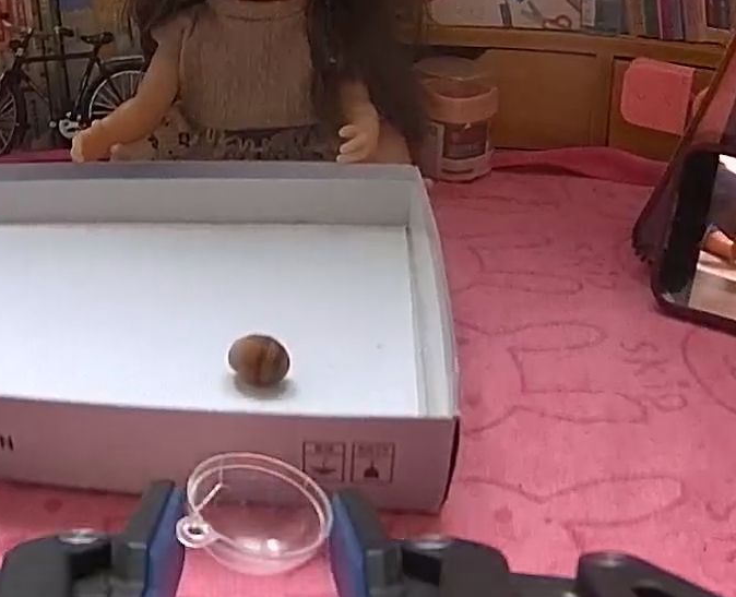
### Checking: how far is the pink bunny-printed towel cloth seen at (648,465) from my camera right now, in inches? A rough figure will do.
10 in

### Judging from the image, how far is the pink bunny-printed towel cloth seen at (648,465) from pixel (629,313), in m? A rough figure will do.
0.11 m

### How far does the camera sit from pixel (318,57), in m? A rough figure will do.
0.46 m

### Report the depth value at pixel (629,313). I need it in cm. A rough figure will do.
36 cm

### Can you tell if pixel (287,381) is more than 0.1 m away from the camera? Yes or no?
Yes

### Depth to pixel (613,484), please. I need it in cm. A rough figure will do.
26 cm

